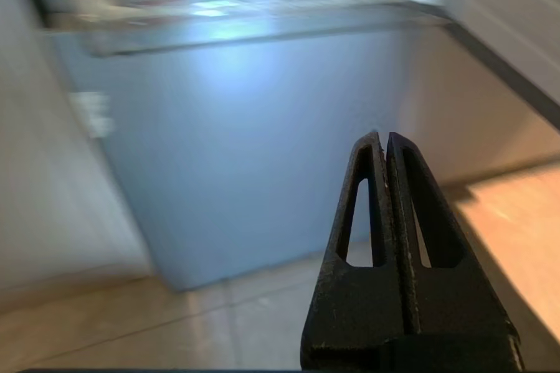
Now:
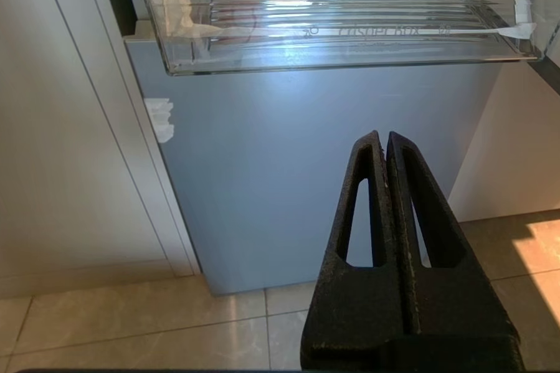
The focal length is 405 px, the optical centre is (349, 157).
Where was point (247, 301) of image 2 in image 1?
[207, 294]
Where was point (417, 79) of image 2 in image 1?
[345, 53]
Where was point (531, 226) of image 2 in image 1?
[469, 187]
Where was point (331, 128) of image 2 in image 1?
[269, 108]
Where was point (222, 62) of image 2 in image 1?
[149, 41]
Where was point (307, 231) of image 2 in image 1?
[259, 214]
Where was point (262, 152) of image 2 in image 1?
[204, 138]
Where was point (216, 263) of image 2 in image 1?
[170, 258]
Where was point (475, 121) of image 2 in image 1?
[405, 89]
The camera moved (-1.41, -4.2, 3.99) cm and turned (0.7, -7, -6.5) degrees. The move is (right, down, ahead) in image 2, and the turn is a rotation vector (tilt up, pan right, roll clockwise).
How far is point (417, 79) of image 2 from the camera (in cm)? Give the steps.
Match in image 1: (345, 53)
Lens distortion: small
Corrected for the turn = (345, 53) rotated by (-0.7, 7, 6.5) degrees = (406, 60)
Parallax in y = 60 - 79 = -19 px
Pixels from centre = 60 - 157 = -97 px
Depth = (focal length · move down - pixels from centre · move ahead) / parallax = (405 · (-4.2) - (-97) · 3.99) / (-19) = (-1701 - (-387.03)) / (-19) = -1313.97 / (-19) = 69.2 cm
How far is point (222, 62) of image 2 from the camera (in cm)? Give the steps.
Match in image 1: (149, 41)
Lens distortion: small
Corrected for the turn = (149, 41) rotated by (-0.7, 7, 6.5) degrees = (221, 34)
Parallax in y = 34 - 62 = -28 px
Pixels from centre = 34 - 157 = -123 px
Depth = (focal length · move down - pixels from centre · move ahead) / parallax = (405 · (-4.2) - (-123) · 3.99) / (-28) = (-1701 - (-490.77)) / (-28) = -1210.23 / (-28) = 43.2 cm
